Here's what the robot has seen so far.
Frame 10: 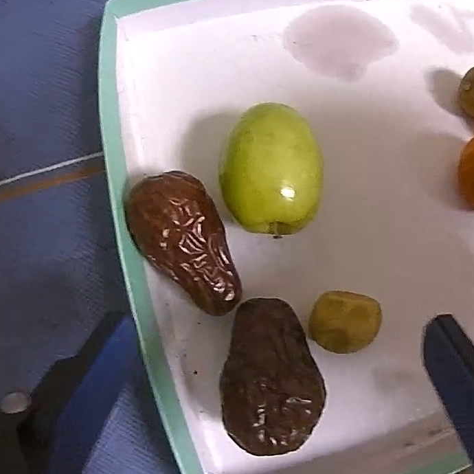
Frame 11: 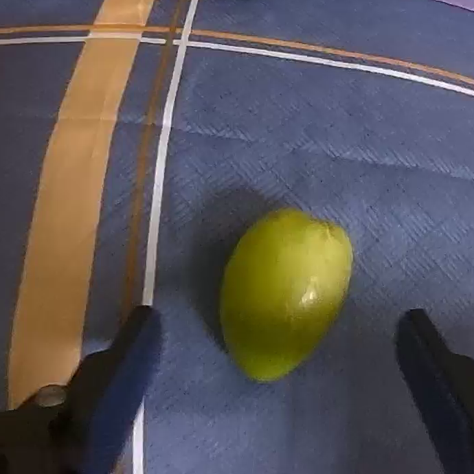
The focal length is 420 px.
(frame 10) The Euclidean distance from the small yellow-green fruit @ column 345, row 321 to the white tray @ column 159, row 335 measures 6.4 cm.
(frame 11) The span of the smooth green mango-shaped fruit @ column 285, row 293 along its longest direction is 4.9 cm.
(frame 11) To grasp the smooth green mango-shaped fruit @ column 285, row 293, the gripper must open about 3.4 cm.
